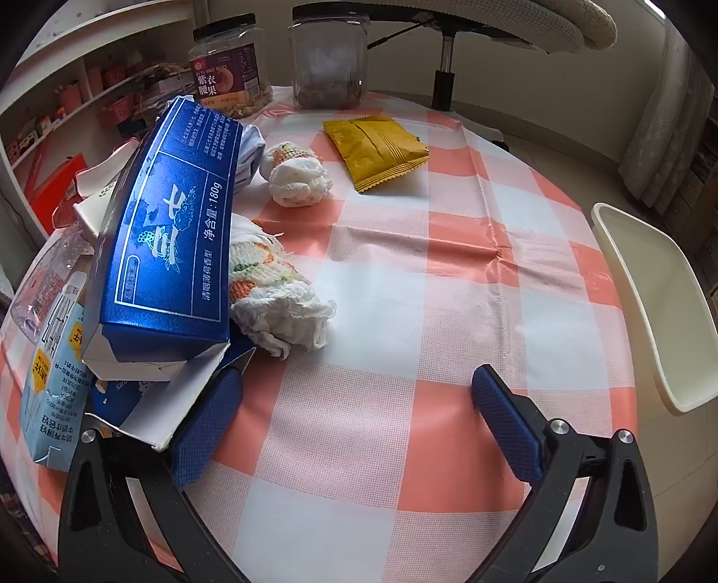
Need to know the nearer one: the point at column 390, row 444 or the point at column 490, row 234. Going with the point at column 390, row 444.
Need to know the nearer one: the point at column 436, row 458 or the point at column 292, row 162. Going with the point at column 436, row 458.
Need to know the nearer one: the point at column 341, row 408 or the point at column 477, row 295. Going with the point at column 341, row 408.
